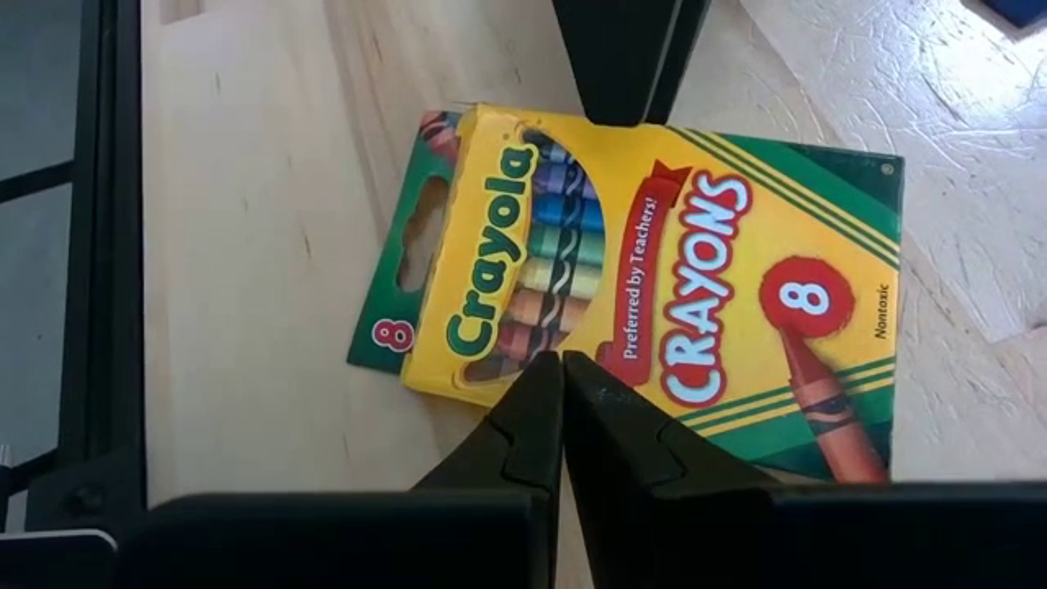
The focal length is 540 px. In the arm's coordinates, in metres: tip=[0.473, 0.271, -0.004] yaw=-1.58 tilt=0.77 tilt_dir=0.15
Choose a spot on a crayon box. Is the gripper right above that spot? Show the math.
Crayon box: at (655, 270)
Where the gripper would land: (573, 394)
Error right in the image ~ 0.018 m
Error up in the image ~ 0.024 m
Image right, in the arm's axes = (cos(yaw), sin(yaw)) = (cos(-1.58), sin(-1.58)) = (-0.009, -1.000)
Image up, in the arm's axes = (-sin(yaw), cos(yaw)) = (1.000, -0.009)
Move = error right * image right + error up * image up = 0.018 * (-0.009, -1.000) + 0.024 * (1.000, -0.009) = (0.024, -0.018) m
Goal = tip + move = (0.473, 0.271) + (0.024, -0.018) = (0.497, 0.253) m
Distance to move = sqrt(0.024**2 + (-0.018)**2) = 0.030 m
Lined up (within 0.02 m)? 0.030 >= 0.02, so no
